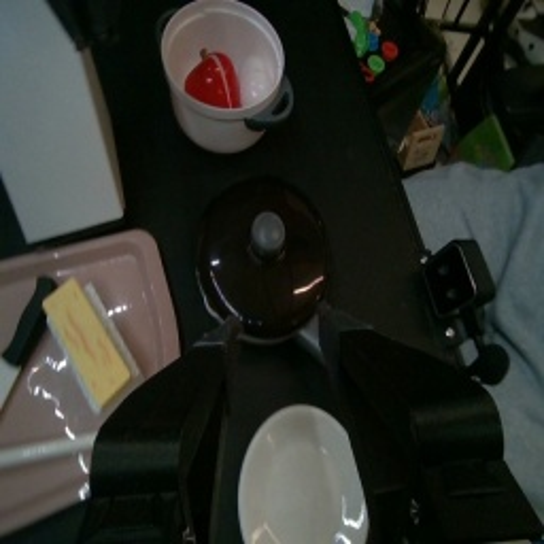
1. the depth at point (307, 383)? A rough figure will do.
Around 12 in.
2. What's the depth of point (103, 260) in this frame? A rough figure will do.
Around 12 in.
3. Of the two, point (336, 234) and point (307, 436), which is closest to the camera?
Point (307, 436).
4. Need depth of point (243, 28) from the camera. A rough figure will do.
Around 15 in.
5. Depth to point (326, 190), please. A rough figure will do.
Around 15 in.
6. Depth estimate for point (392, 290), please. A rough figure will do.
Around 14 in.
7. how far apart point (392, 290) and point (336, 234)
A rough figure will do.
Around 3 in.
8. If I drew a straight line from point (103, 260) to point (307, 383), how long would it be? A rough figure will do.
Around 8 in.
